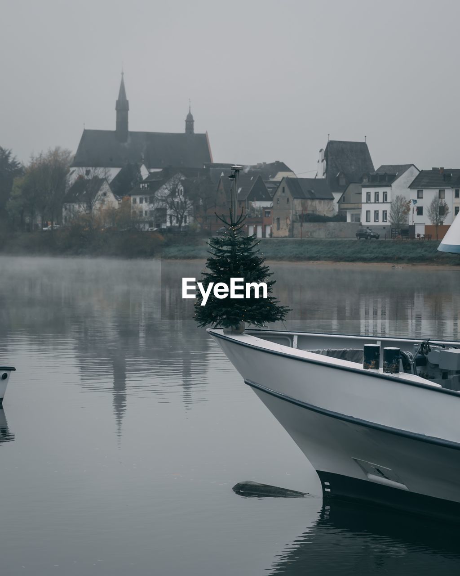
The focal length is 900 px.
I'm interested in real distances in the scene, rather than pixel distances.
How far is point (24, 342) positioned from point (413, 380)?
16.9 metres

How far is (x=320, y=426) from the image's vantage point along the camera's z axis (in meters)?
10.2

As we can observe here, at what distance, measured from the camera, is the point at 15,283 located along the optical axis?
5484cm

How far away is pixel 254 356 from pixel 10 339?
16169mm

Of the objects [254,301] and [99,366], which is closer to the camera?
[254,301]

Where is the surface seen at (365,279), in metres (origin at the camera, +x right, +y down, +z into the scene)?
(9.22, -0.59, 60.78)

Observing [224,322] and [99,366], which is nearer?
[224,322]

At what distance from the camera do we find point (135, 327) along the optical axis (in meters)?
29.6

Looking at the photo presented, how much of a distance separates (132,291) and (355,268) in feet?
107

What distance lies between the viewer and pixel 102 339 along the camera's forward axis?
25.7 m

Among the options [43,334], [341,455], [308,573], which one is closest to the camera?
[308,573]

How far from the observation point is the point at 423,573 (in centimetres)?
851

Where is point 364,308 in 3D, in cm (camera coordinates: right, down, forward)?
(561, 86, 3747)

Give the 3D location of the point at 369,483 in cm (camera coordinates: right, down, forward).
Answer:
(160, 224, 1027)

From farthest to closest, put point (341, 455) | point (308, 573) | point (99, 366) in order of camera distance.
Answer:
1. point (99, 366)
2. point (341, 455)
3. point (308, 573)

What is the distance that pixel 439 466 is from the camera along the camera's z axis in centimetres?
930

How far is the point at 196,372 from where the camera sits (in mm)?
19234

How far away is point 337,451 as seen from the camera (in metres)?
10.3

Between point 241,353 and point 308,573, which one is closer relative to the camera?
point 308,573

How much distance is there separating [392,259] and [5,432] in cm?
6484

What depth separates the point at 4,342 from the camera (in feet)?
80.5

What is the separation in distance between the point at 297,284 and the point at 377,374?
4534cm

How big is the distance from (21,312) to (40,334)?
28.3ft
